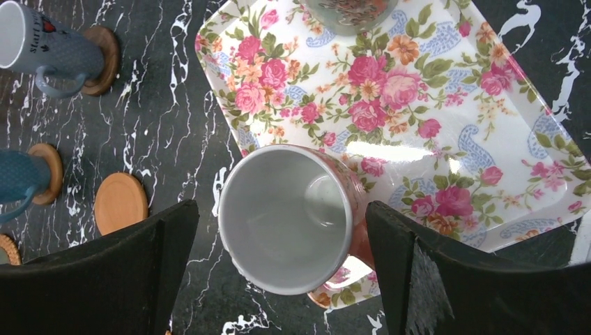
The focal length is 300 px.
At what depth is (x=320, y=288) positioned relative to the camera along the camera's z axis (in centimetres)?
26.0

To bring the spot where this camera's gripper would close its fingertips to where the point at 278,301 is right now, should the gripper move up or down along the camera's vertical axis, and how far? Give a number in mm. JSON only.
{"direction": "down", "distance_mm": 105}

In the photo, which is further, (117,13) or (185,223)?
(117,13)

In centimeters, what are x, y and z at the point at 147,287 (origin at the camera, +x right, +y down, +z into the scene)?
(-4.9, 3.8, 9.8)

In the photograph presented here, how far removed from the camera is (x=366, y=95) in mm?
248

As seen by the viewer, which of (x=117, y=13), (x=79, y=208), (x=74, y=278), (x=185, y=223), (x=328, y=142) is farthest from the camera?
(x=79, y=208)

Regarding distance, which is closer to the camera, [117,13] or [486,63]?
[486,63]

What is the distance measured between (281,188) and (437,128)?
0.126 metres

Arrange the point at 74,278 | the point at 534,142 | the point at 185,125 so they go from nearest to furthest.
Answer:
the point at 74,278, the point at 534,142, the point at 185,125

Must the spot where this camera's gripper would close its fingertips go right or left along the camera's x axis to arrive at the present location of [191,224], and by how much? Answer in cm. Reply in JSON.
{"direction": "left", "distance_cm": 4.1}

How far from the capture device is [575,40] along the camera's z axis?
19.6cm

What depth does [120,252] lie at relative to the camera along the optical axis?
3.30 inches

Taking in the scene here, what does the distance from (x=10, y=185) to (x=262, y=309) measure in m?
0.359

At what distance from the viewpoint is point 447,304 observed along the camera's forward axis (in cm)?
7.2

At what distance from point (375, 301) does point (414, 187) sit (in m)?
0.100

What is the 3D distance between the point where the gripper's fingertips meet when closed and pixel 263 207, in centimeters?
7.0

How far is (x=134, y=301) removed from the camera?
0.090 metres

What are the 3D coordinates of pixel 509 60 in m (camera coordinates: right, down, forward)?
(0.140, -0.073, 0.197)

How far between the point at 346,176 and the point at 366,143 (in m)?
0.067

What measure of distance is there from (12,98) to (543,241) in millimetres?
702

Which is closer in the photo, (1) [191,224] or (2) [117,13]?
(1) [191,224]

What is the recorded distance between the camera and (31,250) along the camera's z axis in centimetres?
45.5

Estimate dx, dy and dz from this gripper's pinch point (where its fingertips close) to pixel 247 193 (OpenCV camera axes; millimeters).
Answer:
(-24, -2, 52)

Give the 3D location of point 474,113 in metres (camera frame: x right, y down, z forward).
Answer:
(0.129, -0.041, 0.216)

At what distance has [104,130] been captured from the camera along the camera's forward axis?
389 mm

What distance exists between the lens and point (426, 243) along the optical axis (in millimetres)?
89

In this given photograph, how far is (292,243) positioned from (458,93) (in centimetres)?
16.5
